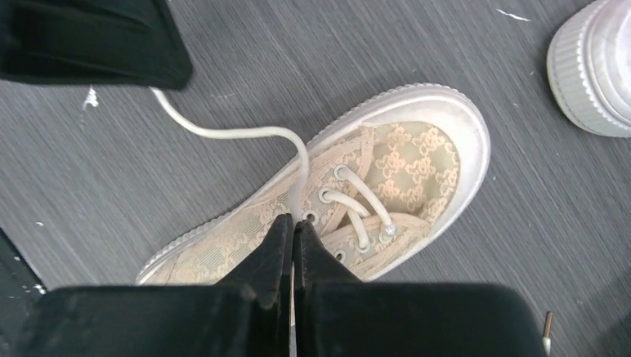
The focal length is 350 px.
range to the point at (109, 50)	121 millimeters
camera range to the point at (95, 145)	228 millimeters
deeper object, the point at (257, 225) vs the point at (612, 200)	the point at (612, 200)
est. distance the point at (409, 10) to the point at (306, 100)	94 millimeters
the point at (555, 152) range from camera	259 millimeters
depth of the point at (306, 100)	240 millimeters
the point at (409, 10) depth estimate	243 millimeters
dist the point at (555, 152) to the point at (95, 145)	321 millimeters
